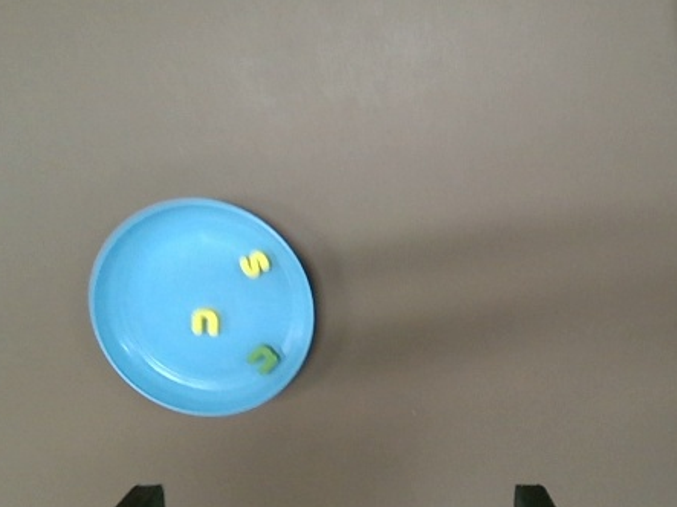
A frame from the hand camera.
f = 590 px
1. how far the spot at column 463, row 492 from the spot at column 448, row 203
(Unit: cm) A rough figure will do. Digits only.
28
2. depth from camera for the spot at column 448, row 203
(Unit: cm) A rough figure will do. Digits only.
52
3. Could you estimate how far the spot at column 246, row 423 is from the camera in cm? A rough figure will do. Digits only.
57
